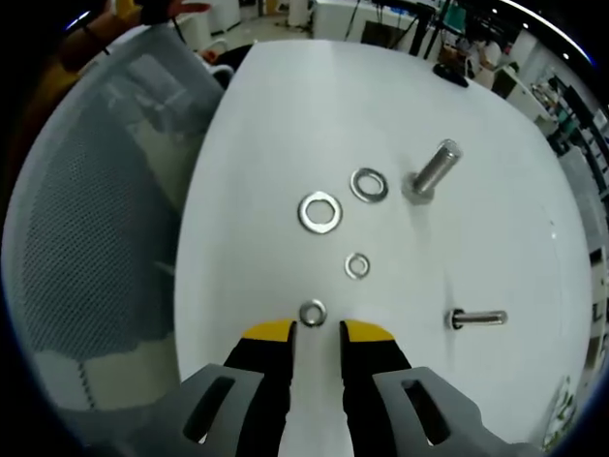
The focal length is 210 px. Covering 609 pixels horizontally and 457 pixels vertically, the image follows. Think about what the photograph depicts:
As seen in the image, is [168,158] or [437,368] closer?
[437,368]

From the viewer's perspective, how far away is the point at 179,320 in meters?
0.127

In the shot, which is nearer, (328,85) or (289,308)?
(289,308)

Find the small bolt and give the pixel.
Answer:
(478, 318)

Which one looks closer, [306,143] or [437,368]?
[437,368]

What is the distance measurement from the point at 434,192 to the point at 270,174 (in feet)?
0.483

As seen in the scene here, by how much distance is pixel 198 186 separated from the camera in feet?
0.559

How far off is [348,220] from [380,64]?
0.355 metres

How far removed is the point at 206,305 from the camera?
5.24 inches

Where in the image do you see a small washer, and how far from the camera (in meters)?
(313, 313), 0.133 meters

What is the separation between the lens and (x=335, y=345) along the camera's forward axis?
0.124 m

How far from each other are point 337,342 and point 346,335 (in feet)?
0.144

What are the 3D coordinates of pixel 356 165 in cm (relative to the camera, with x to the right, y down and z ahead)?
(4.8, -5.9, 18.0)

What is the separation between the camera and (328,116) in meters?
0.206

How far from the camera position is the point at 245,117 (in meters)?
0.205

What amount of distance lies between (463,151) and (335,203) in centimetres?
20.8

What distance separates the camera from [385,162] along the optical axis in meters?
0.182

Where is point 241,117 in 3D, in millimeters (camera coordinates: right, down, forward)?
(-74, -129, 206)

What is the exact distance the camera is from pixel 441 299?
0.440 feet
